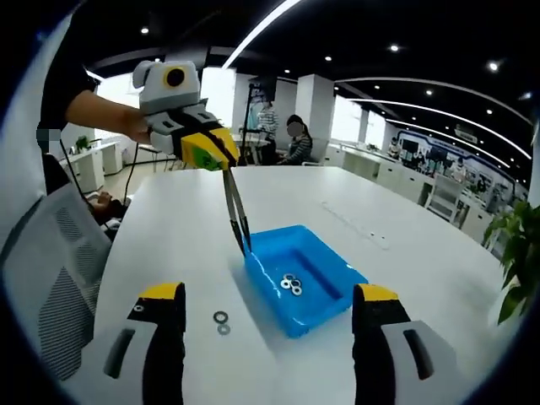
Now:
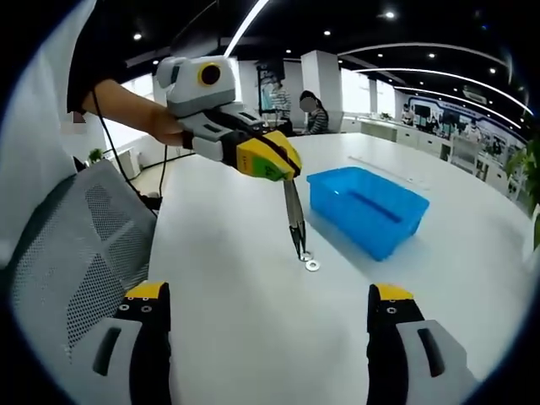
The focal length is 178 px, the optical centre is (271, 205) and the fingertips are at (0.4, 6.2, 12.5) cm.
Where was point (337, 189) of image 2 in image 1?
[279, 249]
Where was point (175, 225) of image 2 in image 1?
[129, 244]
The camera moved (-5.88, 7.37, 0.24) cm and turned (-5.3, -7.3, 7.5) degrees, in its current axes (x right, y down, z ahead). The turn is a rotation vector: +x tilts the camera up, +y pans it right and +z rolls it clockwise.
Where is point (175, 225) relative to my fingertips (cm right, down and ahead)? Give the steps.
Match in image 1: (129, 244)
Lens distortion: too large to triangulate
Depth ≈ 26.8 cm
Right of the camera ≈ -16.1 cm
Down from the camera ≈ 3.3 cm
From the fingertips = (right, down, depth) - fingertips = (-16.1, 3.3, 26.8) - (0.4, 6.2, 12.5) = (-16.5, -2.9, 14.3) cm
Is that point where the fingertips would close? no
